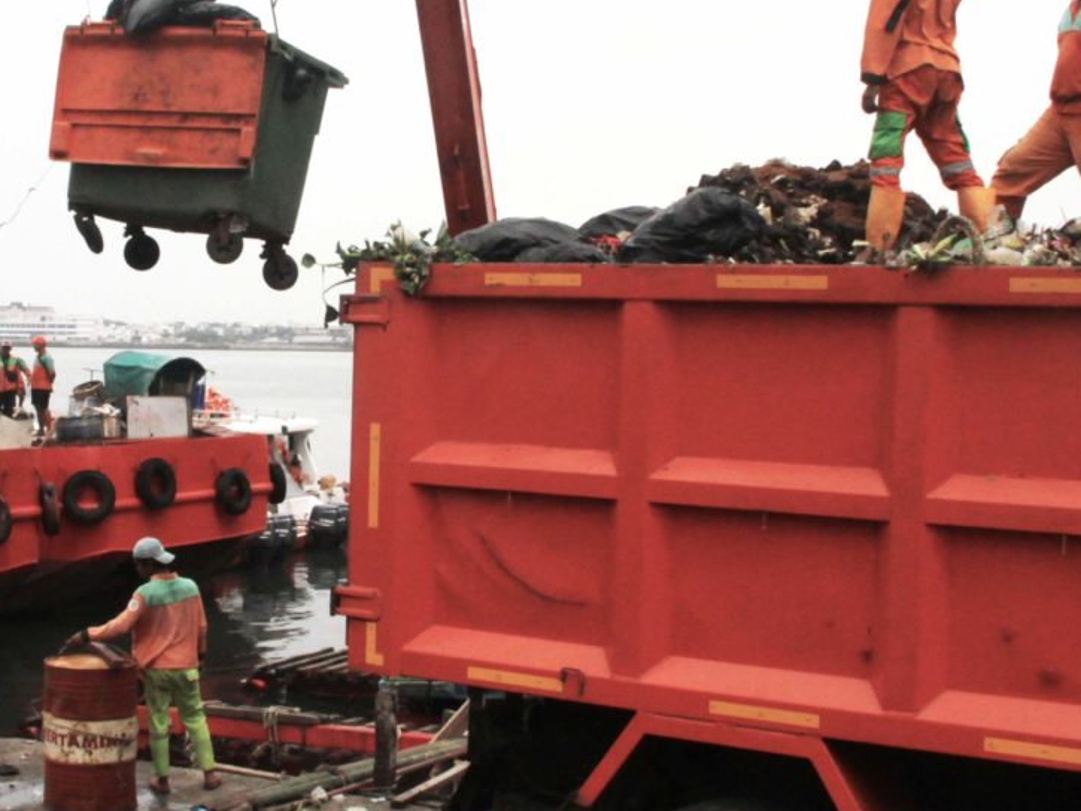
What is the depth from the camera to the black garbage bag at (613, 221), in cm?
646.9
